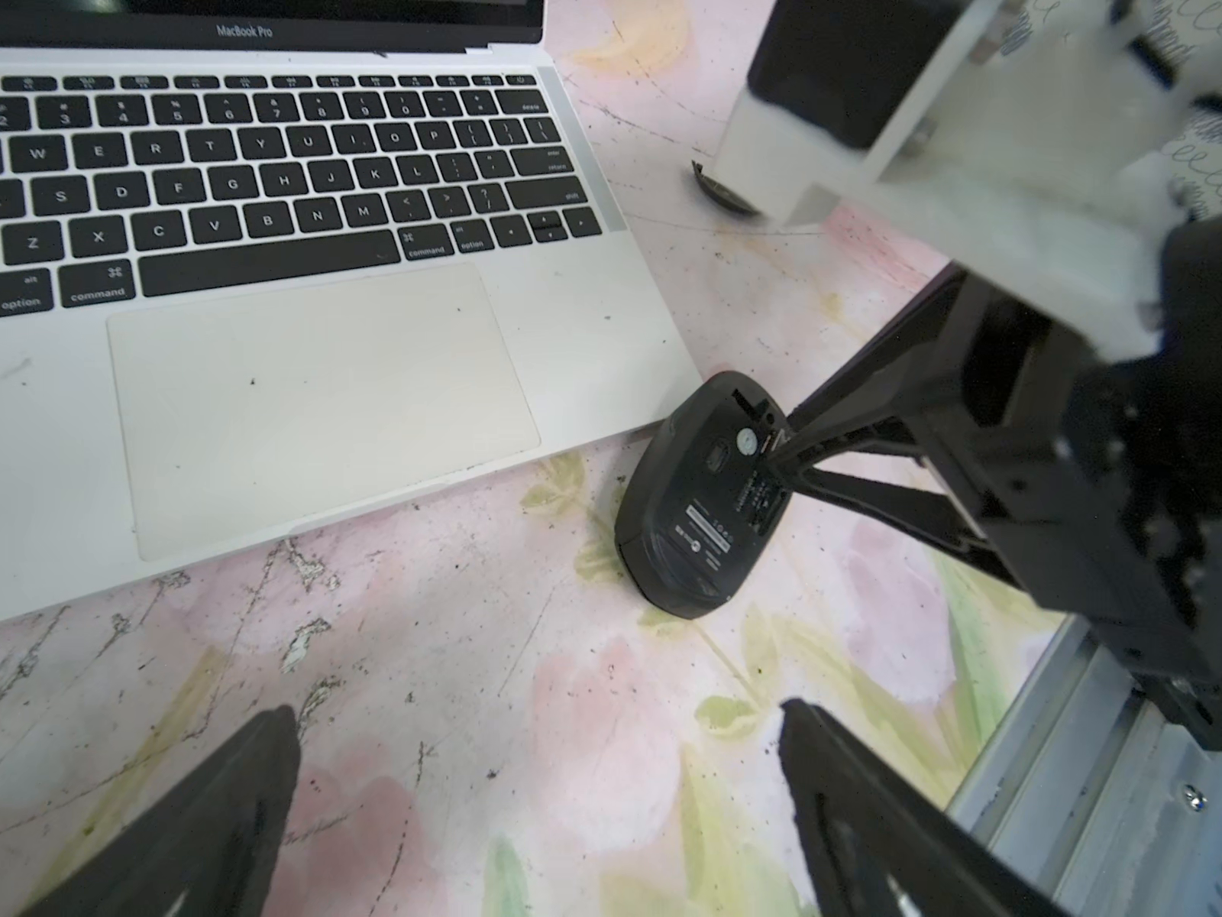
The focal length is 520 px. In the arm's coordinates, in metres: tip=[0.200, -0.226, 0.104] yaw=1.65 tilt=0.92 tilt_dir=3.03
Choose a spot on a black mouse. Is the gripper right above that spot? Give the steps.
Black mouse: at (696, 509)
Spot straight below the gripper: (475, 719)
Error right in the image ≈ 0.074 m
Error up in the image ≈ 0.065 m
Image right, in the arm's axes = (cos(yaw), sin(yaw)) = (cos(1.65), sin(1.65)) = (-0.079, 0.997)
Image up, in the arm's axes = (-sin(yaw), cos(yaw)) = (-0.997, -0.079)
Move = error right · image right + error up · image up = 0.074 · (-0.079, 0.997) + 0.065 · (-0.997, -0.079) = (-0.071, 0.069) m
Target = tip + move = (0.200, -0.226) + (-0.071, 0.069) = (0.129, -0.157) m
Length of the move = √((-0.071)² + 0.069²) = 0.099 m
Lined up (within 0.02 m)? 0.099 ≥ 0.02, so no
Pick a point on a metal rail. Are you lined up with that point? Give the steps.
Metal rail: at (1116, 793)
Spot straight below the gripper: (475, 719)
Error right in the image ≈ 0.290 m
Error up in the image ≈ -0.032 m
Image right, in the arm's axes = (cos(yaw), sin(yaw)) = (cos(1.65), sin(1.65)) = (-0.079, 0.997)
Image up, in the arm's axes = (-sin(yaw), cos(yaw)) = (-0.997, -0.079)
Move = error right · image right + error up · image up = 0.290 · (-0.079, 0.997) + (-0.032) · (-0.997, -0.079) = (0.009, 0.292) m
Target = tip + move = (0.200, -0.226) + (0.009, 0.292) = (0.209, 0.066) m
Length of the move = √(0.009² + 0.292²) = 0.292 m
Lined up (within 0.02 m)? 0.292 ≥ 0.02, so no
